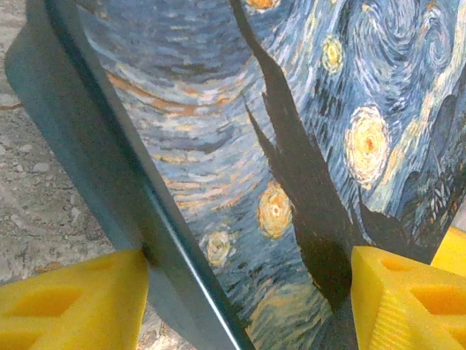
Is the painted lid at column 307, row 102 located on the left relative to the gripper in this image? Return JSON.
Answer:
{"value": false}
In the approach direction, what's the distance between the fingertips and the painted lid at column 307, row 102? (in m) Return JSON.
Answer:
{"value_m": 0.006}
